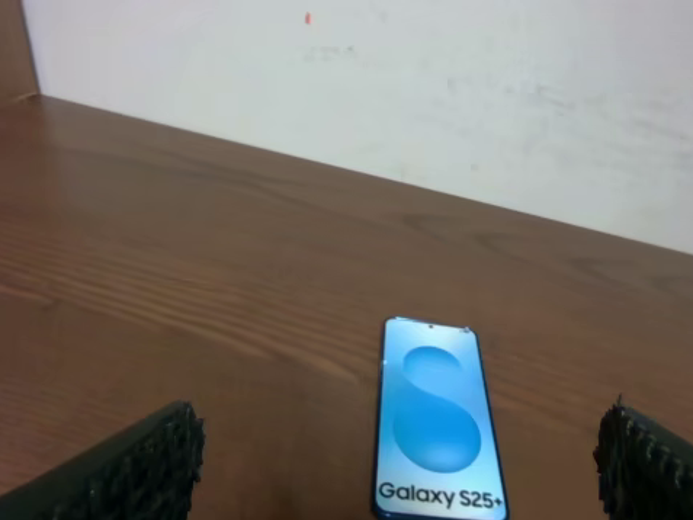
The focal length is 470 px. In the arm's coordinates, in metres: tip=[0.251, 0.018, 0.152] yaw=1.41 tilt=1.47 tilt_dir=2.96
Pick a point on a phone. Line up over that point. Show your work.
Phone: at (438, 484)
Going straight down, the gripper lands: below the image
Gap right in the image ≈ 0.053 m
Gap up in the image ≈ 0.095 m
Image right, in the arm's axes = (cos(yaw), sin(yaw)) = (cos(1.41), sin(1.41)) = (0.160, 0.987)
Image up, in the arm's axes = (-sin(yaw), cos(yaw)) = (-0.987, 0.160)
Move = gap right × image right + gap up × image up = 0.053 × (0.160, 0.987) + 0.095 × (-0.987, 0.160) = (-0.085, 0.068) m
Target = tip + move = (0.251, 0.018) + (-0.085, 0.068) = (0.166, 0.086) m
Distance to move = √((-0.085)² + 0.068²) = 0.109 m
Lined up already (within 0.02 m)? 0.109 ≥ 0.02, so no
